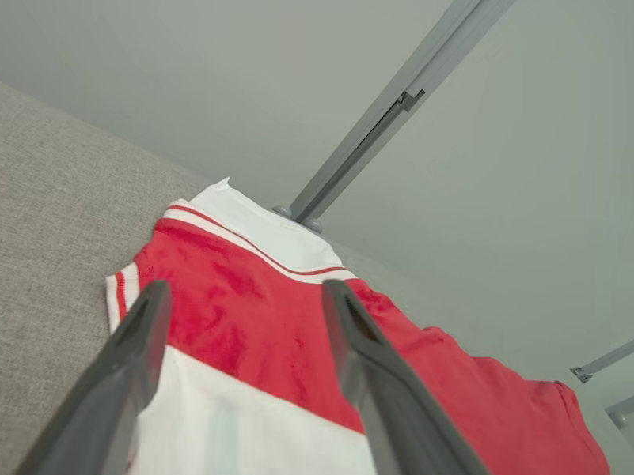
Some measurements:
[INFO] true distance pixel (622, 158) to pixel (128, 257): 85 cm
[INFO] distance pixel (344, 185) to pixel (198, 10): 34 cm
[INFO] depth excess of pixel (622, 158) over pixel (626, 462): 25 cm
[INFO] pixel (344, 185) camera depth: 68 cm
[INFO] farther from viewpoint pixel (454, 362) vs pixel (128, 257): pixel (454, 362)
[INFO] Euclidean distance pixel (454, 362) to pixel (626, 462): 38 cm
